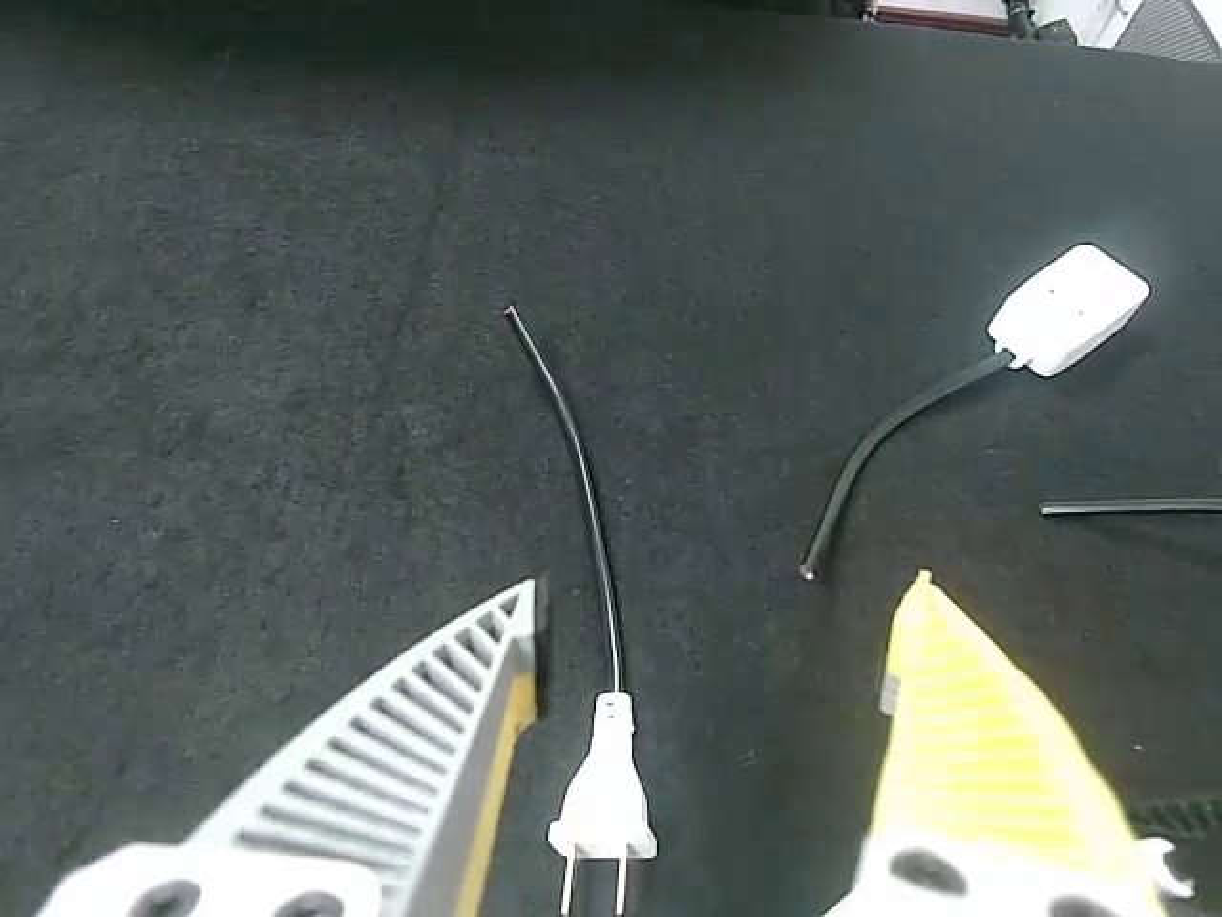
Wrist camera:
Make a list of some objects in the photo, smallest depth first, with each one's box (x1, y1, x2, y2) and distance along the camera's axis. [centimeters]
white power plug: [548, 692, 657, 917]; 20.1 cm
black cable: [504, 306, 624, 692]; 24.8 cm
black cable: [800, 350, 1014, 581]; 25.1 cm
black cable: [1039, 499, 1222, 518]; 26.3 cm
white power plug: [987, 245, 1149, 376]; 28.2 cm

